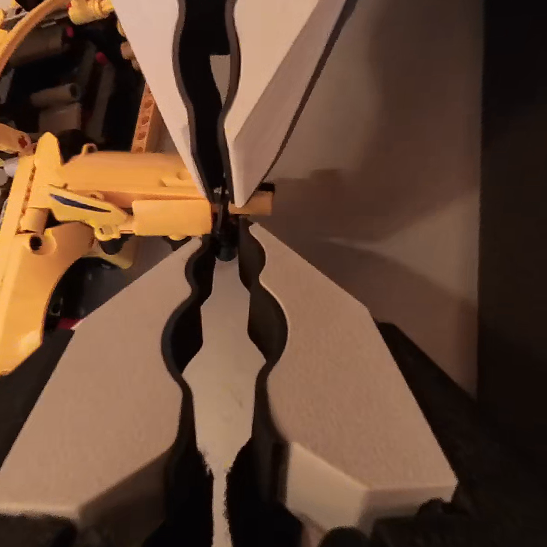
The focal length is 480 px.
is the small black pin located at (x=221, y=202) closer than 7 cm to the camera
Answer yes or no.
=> no
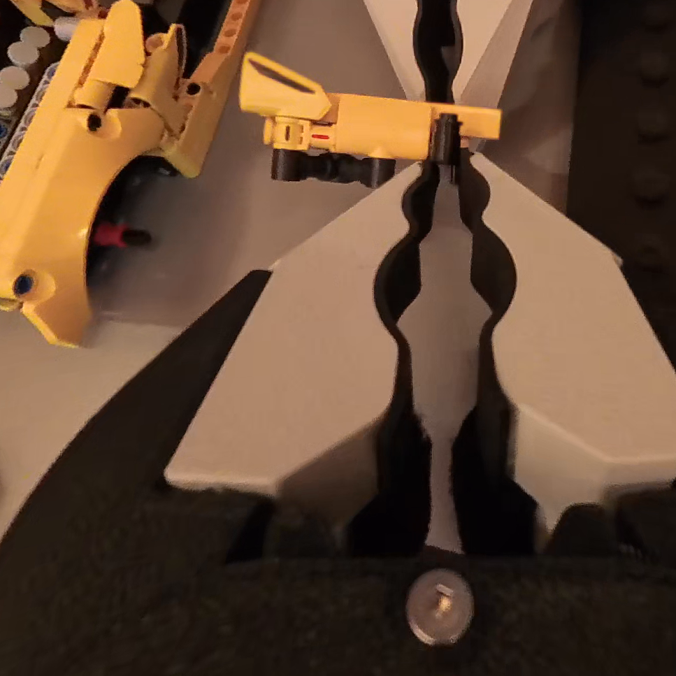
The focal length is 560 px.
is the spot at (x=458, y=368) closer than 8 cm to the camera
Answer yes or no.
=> no
